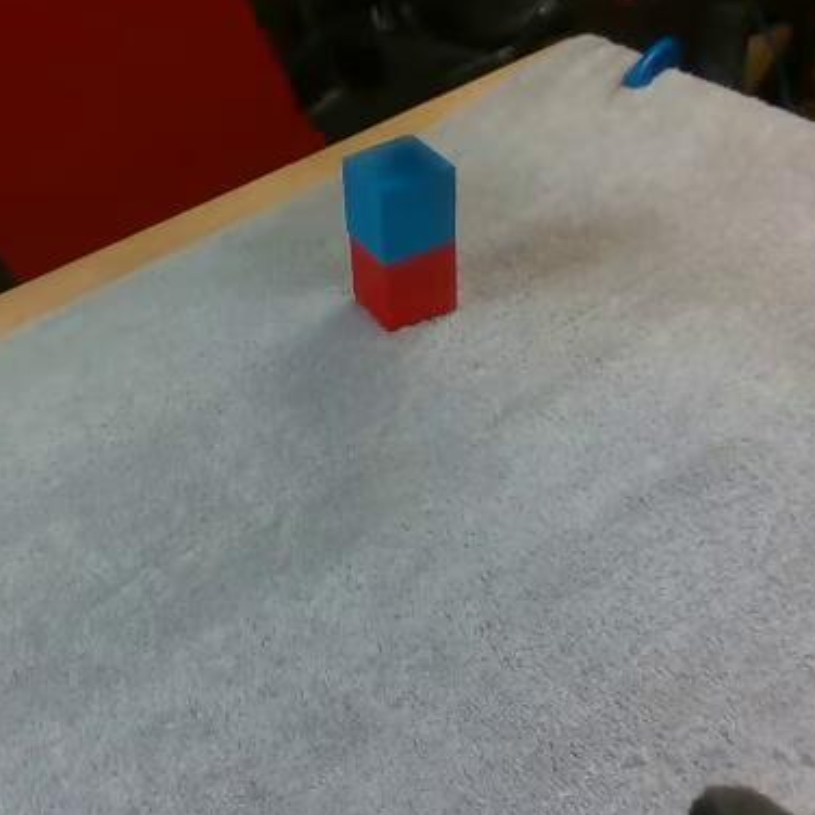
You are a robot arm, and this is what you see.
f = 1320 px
Prompt: How wide does the hand have to open to take the small blue cube at (399, 196)? Report lengths in cm.
Response: 5.0 cm wide.

Prompt: How far does the camera sit from the small red cube at (404, 285)? Report lengths in cm.
Response: The small red cube at (404, 285) sits about 61.5 cm away.

Prompt: The small blue cube at (399, 196) to the small red cube at (404, 285), how far? Report lengths in cm.
Response: approx 4.6 cm

